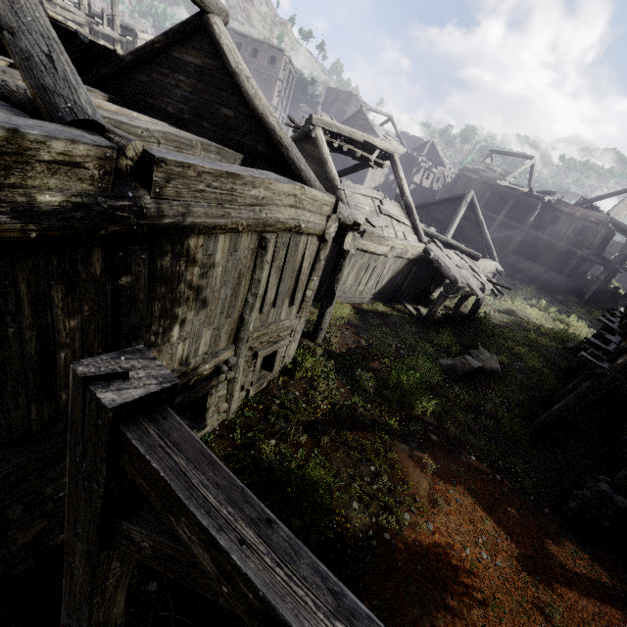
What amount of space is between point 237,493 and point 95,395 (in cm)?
63

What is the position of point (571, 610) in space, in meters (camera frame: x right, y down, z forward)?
(4.93, 5.68, 5.98)

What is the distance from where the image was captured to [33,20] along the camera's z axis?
2799 millimetres

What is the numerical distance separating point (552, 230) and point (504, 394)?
2283 centimetres

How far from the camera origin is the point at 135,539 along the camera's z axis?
4.39 feet

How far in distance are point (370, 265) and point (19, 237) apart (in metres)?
12.3

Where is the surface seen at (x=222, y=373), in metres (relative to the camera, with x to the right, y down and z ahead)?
(-1.69, 1.13, 5.86)

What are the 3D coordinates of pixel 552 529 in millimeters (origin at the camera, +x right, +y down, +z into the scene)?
(5692, 5155, 7480)

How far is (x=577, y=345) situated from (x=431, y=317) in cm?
1062

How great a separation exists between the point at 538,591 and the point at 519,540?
3.03ft

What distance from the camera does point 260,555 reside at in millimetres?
976

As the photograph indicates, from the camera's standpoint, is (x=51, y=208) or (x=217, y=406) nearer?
(x=51, y=208)

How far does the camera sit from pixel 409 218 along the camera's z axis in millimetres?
15406

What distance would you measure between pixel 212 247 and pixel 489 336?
16.5 m

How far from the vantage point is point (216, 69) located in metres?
7.30

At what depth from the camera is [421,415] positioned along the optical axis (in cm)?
938

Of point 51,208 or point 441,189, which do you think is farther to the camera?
point 441,189

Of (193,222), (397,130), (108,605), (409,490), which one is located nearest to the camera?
(108,605)

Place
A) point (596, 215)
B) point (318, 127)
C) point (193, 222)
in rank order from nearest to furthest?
point (193, 222), point (318, 127), point (596, 215)

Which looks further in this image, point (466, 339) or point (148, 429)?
point (466, 339)

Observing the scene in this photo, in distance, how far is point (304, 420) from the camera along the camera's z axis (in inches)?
303

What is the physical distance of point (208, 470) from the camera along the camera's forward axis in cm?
115

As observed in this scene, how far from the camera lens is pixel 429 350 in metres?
13.0
